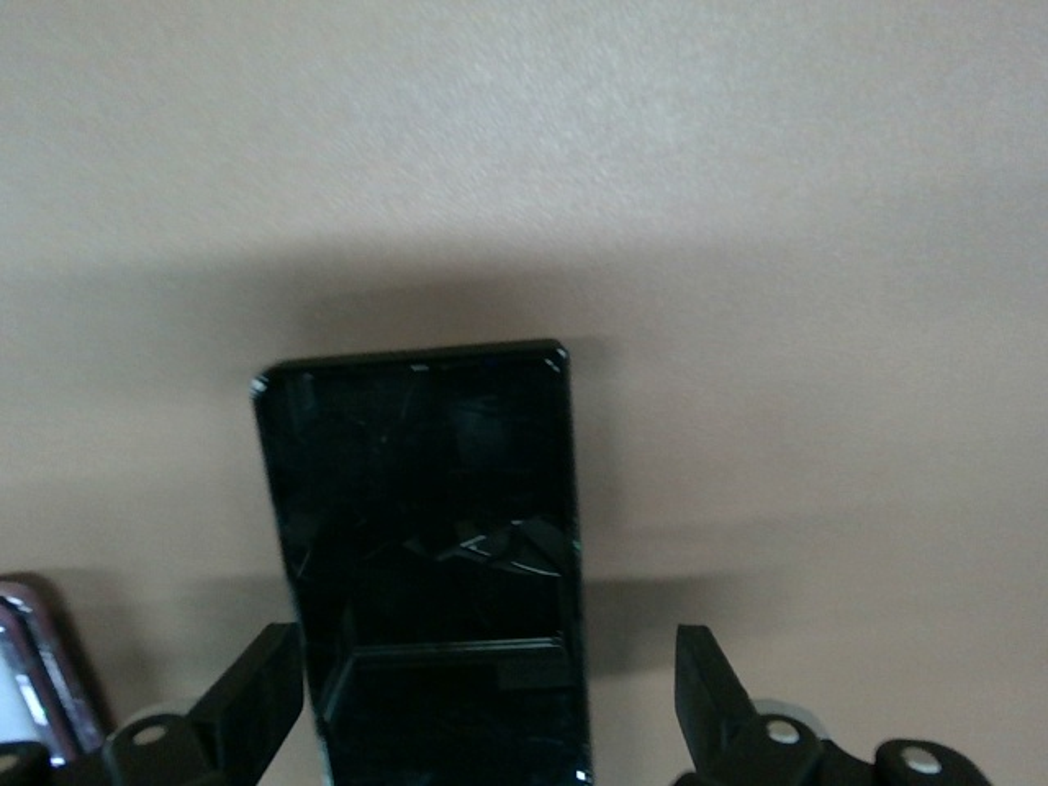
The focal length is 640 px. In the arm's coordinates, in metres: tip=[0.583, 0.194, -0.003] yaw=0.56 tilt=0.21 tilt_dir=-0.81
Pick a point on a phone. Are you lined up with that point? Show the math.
Phone: pixel (420, 467)
Where the gripper would land: (489, 640)
Offset right in the image ≈ -0.013 m
Offset up in the image ≈ 0.053 m
Image right, in the arm's axes = (cos(yaw), sin(yaw)) = (cos(0.56), sin(0.56)) = (0.847, 0.531)
Image up, in the arm's axes = (-sin(yaw), cos(yaw)) = (-0.531, 0.847)
Move = offset right × image right + offset up × image up = -0.013 × (0.847, 0.531) + 0.053 × (-0.531, 0.847) = (-0.039, 0.038) m
New position = tip + move = (0.583, 0.194) + (-0.039, 0.038) = (0.544, 0.232) m
Distance to move = √((-0.039)² + 0.038²) = 0.054 m
Lined up (within 0.02 m)? 0.054 ≥ 0.02, so no
